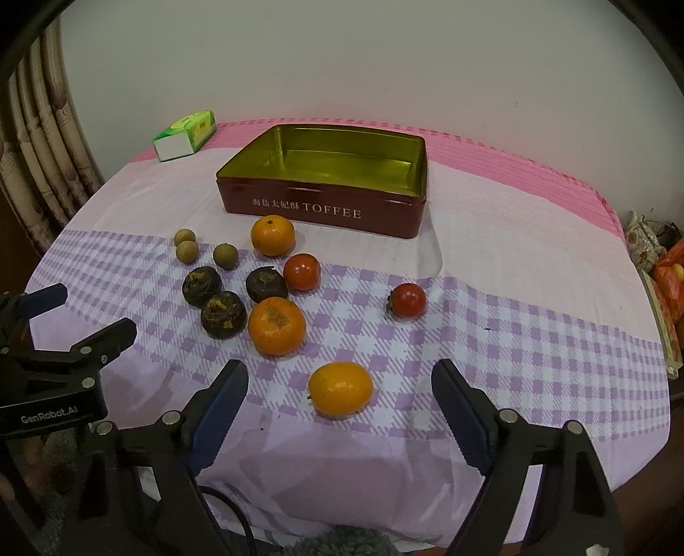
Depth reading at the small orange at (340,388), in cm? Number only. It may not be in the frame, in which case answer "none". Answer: 15.0
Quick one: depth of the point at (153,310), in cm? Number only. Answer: 21.4
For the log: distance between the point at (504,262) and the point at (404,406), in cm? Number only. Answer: 19.1
